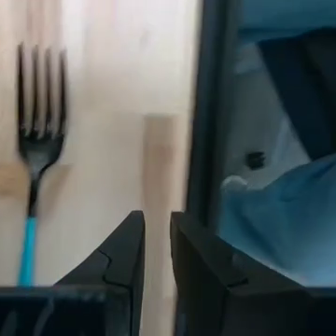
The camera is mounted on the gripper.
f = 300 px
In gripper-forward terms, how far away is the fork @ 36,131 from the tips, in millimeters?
I'd say 45 mm.
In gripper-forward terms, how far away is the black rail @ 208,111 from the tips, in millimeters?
I'd say 59 mm.
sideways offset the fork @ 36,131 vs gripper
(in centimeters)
About 5.5 cm to the left.
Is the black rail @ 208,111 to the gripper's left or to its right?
Easy: right.
